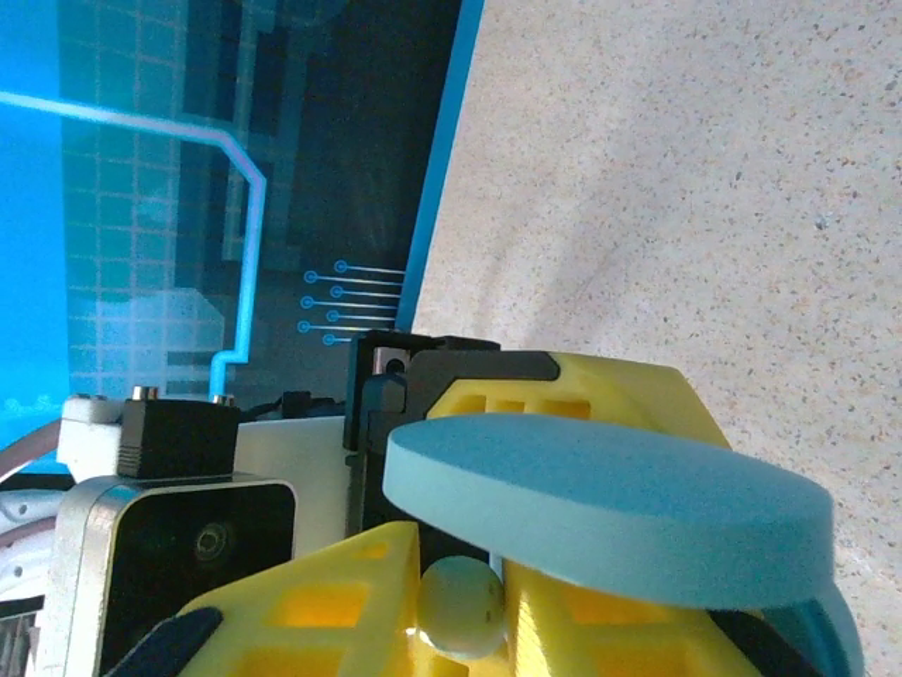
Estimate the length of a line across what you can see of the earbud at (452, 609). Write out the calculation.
Actual span ≈ 1.3 cm
Edges: (419, 609), (503, 609)
Span in pixels = 503 − 419 = 84 px
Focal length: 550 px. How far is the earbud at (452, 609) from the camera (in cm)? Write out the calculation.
Depth = focal length × actual span / span in pixels = 550 × 1.3 / 84 = 8.5 cm
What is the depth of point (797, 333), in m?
0.317
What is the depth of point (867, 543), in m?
0.283
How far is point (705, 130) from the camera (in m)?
0.372
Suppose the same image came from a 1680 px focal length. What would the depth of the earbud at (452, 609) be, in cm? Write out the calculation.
Depth = focal length × actual span / span in pixels = 1680 × 1.3 / 84 = 26.0 cm
